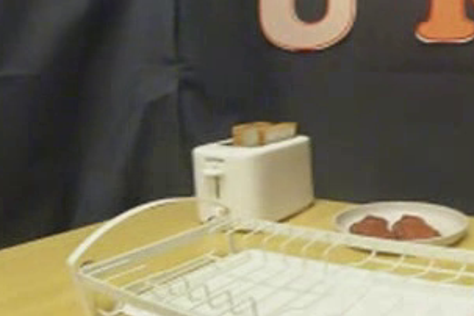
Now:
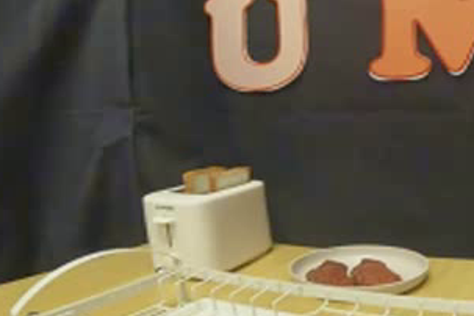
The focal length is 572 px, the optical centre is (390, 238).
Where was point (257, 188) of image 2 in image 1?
[303, 143]
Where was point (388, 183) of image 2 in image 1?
[434, 142]
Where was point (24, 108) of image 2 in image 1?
[71, 64]
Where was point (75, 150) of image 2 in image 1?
[122, 105]
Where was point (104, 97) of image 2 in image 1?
[151, 53]
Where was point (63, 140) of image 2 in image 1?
[110, 94]
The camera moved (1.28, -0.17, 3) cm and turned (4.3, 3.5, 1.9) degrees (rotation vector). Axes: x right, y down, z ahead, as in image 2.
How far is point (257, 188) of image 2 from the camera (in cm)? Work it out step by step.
In image 1: (303, 143)
Lens distortion: small
With the camera's turn undone = (303, 143) rotated by (-4.3, -3.5, -1.9) degrees = (265, 189)
Disparity in x = 265 - 257 = 8 px, too small to triangulate
Depth ≈ 83.3 cm
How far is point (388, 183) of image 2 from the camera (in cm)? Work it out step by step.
In image 1: (434, 142)
Lens distortion: small
With the camera's turn undone = (434, 142) rotated by (-4.3, -3.5, -1.9) degrees = (396, 185)
Disparity in x = 396 - 388 = 8 px, too small to triangulate
Depth ≈ 85.3 cm
